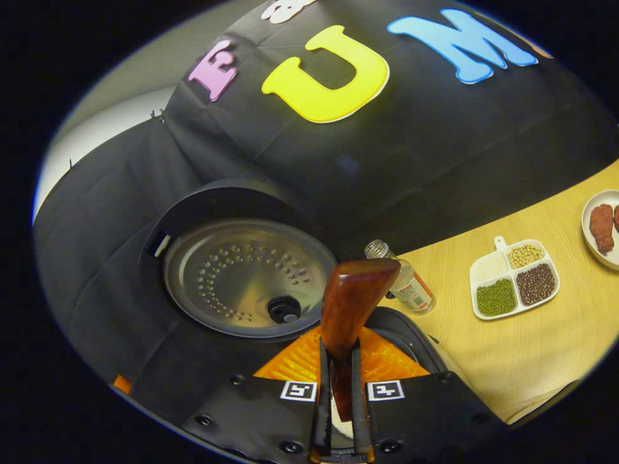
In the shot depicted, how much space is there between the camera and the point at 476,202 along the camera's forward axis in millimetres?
401

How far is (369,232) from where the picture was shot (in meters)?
0.607

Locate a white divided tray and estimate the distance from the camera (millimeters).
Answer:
(487, 265), 289 millimeters

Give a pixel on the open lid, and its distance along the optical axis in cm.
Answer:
(242, 277), 20.1 cm

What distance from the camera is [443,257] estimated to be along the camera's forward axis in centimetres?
42.8

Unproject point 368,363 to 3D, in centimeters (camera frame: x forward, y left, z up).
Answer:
(8.0, -2.7, -7.5)

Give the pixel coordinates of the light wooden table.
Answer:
(545, 348)

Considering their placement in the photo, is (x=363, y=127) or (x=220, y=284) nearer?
(x=220, y=284)

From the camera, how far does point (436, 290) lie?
14.36 inches

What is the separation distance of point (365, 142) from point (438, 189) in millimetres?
234

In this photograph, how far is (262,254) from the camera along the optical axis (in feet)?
0.612

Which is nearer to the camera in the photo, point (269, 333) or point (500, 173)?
point (269, 333)

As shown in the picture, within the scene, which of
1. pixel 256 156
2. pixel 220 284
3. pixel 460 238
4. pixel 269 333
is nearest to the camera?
pixel 220 284

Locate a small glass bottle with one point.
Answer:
(406, 283)

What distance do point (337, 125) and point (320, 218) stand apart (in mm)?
327

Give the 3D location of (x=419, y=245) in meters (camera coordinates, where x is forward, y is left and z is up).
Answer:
(0.554, -0.327, -0.047)

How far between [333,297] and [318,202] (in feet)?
1.842

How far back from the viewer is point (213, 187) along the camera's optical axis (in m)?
0.133

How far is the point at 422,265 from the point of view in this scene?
1.545 ft

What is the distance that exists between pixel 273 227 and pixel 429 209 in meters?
0.474

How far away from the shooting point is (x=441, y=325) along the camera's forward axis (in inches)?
11.25
